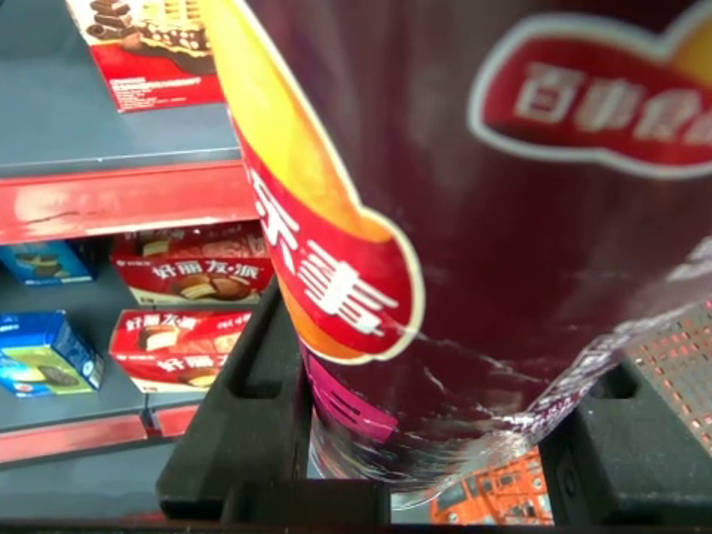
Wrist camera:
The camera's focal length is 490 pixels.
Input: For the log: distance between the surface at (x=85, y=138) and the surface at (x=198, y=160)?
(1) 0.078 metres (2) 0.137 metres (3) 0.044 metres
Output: (1)
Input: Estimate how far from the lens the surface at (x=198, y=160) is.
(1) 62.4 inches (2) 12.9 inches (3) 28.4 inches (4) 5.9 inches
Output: (2)
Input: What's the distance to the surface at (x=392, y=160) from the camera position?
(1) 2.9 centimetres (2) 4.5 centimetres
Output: (2)
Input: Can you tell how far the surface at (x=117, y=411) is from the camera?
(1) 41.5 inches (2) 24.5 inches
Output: (2)
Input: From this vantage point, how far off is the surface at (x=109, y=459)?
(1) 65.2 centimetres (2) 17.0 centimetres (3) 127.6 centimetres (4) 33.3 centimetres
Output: (1)
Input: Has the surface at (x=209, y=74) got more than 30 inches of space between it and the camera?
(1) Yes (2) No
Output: (2)
